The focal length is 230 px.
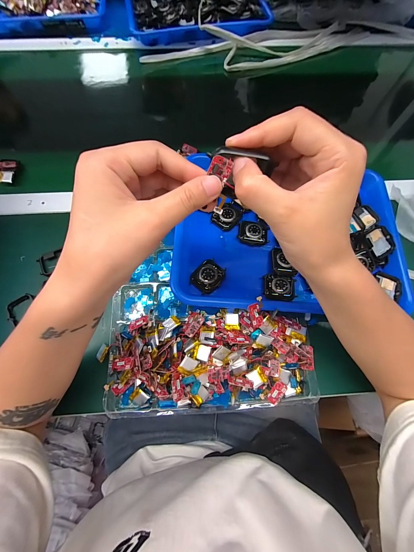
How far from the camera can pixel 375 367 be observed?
23.9 centimetres

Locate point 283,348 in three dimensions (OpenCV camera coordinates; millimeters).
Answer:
(92, 88, 278)

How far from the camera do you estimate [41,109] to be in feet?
4.279

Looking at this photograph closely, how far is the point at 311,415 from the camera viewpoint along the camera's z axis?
1.529 ft

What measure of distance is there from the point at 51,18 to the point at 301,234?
79.5 cm

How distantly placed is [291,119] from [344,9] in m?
0.697

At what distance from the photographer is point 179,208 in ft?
0.463

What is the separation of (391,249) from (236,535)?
0.379 metres

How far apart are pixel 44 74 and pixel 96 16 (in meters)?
0.950

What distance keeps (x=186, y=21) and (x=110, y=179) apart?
2.099 ft

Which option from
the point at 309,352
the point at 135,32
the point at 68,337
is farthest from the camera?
the point at 135,32

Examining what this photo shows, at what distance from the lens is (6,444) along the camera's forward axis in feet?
0.642

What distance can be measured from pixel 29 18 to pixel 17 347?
76.3cm

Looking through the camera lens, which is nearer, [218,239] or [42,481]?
[42,481]

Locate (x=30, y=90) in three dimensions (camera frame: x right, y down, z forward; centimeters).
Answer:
(-92.2, -97.0, 119.7)

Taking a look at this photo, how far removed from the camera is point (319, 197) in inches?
5.69

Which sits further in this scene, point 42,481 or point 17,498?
point 42,481

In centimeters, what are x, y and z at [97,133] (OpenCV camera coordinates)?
(-73.7, -95.8, 154.0)

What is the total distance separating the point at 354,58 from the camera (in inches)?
21.98

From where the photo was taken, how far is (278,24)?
53.5 cm

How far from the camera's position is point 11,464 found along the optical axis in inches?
7.43

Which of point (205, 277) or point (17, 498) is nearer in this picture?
point (17, 498)

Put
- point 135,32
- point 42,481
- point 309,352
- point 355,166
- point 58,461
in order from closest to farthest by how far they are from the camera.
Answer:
point 355,166 → point 42,481 → point 309,352 → point 135,32 → point 58,461
